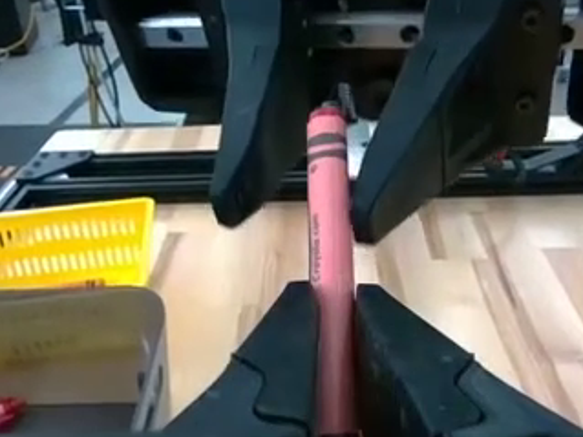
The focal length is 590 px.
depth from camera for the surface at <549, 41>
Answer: About 147 mm from the camera.
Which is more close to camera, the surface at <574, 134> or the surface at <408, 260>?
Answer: The surface at <408, 260> sits closer.
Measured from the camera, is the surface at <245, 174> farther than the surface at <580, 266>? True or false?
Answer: false
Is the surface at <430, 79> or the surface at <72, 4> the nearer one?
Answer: It looks like the surface at <430, 79> is nearer.
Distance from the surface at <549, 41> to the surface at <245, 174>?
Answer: About 84 mm, straight-line.
